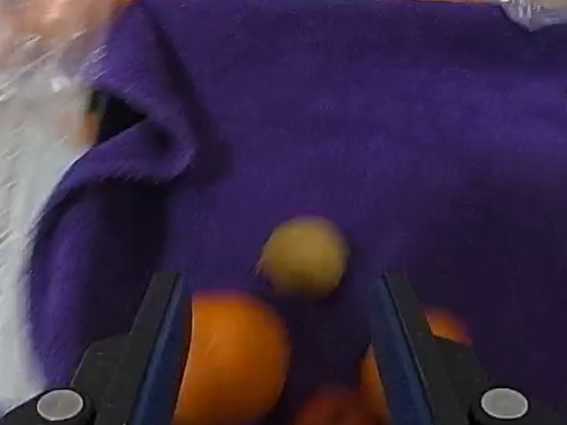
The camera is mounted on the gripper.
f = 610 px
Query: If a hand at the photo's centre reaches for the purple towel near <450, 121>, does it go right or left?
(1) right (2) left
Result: 1
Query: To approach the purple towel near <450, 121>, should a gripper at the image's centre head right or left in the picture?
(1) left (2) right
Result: 2
